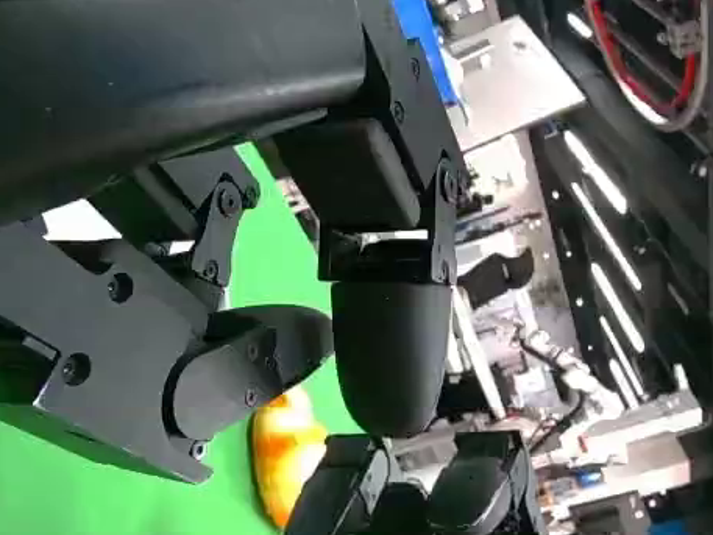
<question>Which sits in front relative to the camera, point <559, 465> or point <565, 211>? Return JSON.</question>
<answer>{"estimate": "point <559, 465>"}</answer>
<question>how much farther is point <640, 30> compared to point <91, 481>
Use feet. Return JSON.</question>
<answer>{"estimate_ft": 15.3}</answer>
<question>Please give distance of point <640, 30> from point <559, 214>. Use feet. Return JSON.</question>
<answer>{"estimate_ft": 5.5}</answer>
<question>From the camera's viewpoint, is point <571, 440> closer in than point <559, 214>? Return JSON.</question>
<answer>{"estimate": true}</answer>
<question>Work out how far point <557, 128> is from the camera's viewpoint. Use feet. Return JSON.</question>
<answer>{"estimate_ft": 17.9}</answer>
